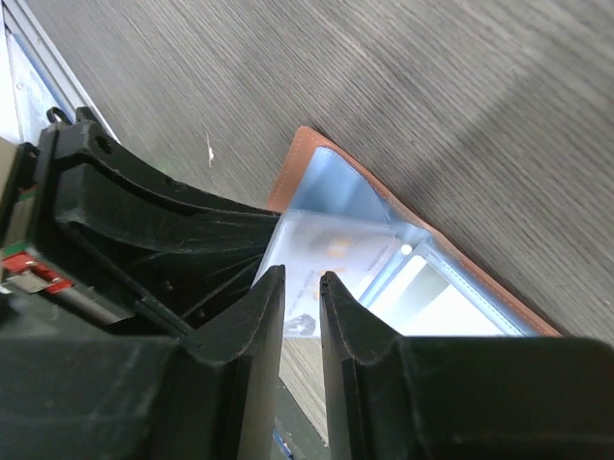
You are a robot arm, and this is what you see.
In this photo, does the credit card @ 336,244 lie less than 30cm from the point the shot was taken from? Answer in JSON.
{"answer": true}
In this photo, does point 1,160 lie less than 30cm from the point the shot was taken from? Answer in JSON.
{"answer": true}
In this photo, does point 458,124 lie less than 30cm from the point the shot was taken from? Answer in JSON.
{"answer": true}
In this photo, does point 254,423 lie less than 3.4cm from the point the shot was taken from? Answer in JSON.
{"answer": false}
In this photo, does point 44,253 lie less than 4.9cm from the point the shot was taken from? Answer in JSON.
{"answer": false}
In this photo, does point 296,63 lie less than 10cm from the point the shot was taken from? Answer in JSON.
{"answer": false}
